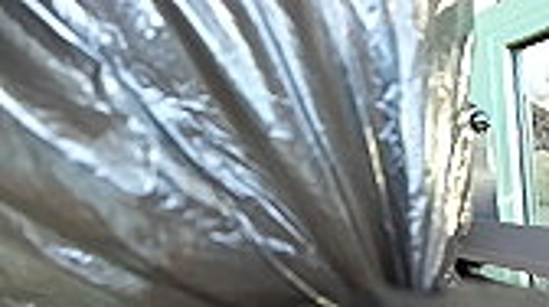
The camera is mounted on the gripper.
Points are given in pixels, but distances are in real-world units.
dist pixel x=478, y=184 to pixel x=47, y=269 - 21.5in
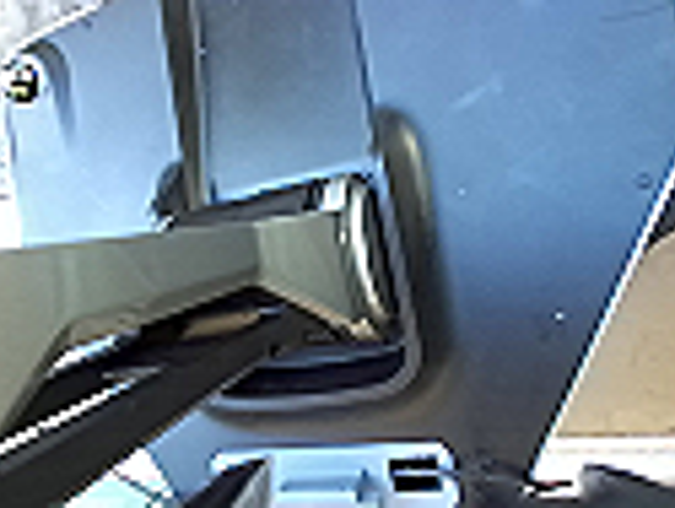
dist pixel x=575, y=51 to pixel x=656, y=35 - 2.1in
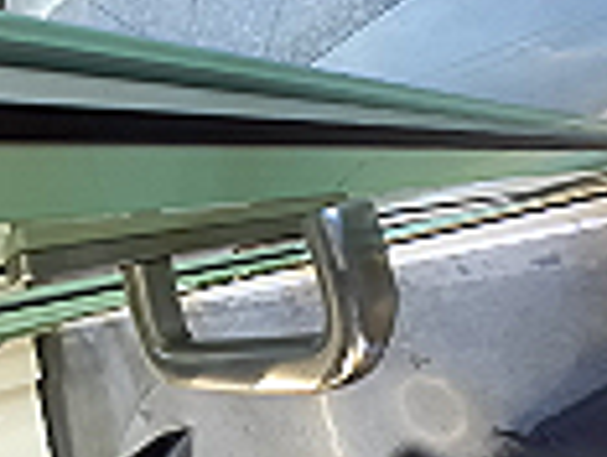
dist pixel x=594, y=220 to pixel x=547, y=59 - 14.5in
